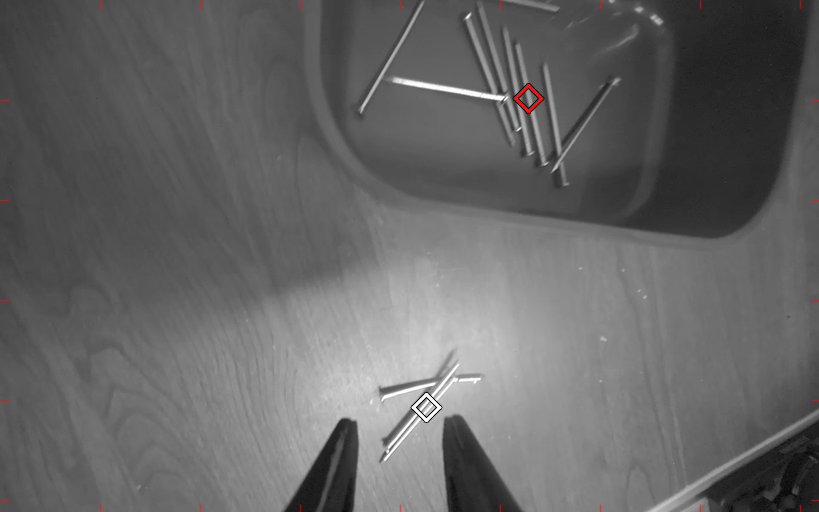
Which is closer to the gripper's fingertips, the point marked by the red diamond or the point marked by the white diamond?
the point marked by the white diamond
